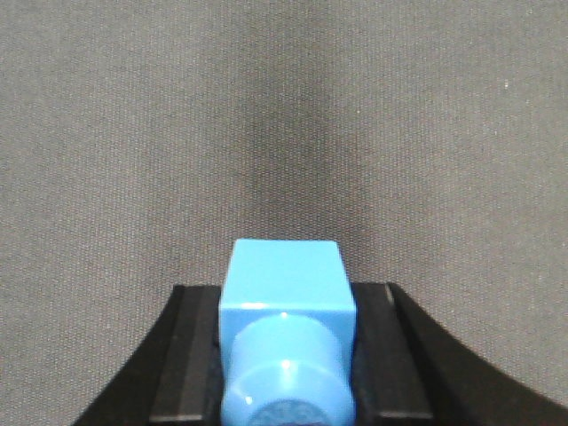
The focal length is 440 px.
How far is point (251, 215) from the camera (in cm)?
25.2
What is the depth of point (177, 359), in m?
0.082
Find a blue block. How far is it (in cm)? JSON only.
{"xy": [288, 312], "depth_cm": 8.5}
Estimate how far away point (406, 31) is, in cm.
26.0
